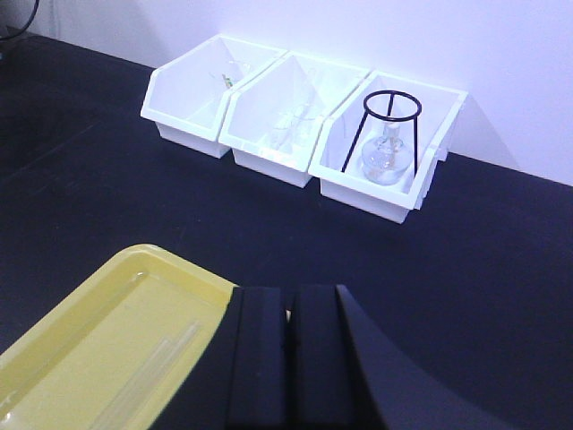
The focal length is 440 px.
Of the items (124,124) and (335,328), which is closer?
(335,328)

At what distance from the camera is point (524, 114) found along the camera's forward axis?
662mm

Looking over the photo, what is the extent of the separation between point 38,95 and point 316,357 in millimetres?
982

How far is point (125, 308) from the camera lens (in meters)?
0.518

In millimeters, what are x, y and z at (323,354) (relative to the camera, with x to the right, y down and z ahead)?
(7, 31, 90)

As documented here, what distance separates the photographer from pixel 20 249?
1.928 feet

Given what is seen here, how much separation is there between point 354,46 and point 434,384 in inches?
28.19

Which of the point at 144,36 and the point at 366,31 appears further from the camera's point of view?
the point at 144,36

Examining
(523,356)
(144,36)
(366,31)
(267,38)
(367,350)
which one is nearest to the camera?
(367,350)

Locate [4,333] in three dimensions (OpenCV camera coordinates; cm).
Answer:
(-31.2, 14.8, 49.3)

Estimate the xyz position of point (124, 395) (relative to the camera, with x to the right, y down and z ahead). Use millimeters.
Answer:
(-162, 195, 444)

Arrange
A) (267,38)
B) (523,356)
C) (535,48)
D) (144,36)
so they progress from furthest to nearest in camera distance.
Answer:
1. (144,36)
2. (267,38)
3. (535,48)
4. (523,356)

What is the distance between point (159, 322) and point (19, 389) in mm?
145

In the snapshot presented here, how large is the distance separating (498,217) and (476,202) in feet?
0.125

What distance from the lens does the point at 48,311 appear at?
1.691ft

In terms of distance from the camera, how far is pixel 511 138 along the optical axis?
2.269ft

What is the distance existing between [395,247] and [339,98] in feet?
0.792

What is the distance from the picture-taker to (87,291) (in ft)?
1.639

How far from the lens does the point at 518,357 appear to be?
1.565 feet

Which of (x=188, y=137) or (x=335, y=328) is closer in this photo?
(x=335, y=328)

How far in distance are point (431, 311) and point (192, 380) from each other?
48.7 cm

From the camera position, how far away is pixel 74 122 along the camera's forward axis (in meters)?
0.819

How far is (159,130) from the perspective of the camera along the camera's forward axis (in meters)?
0.766
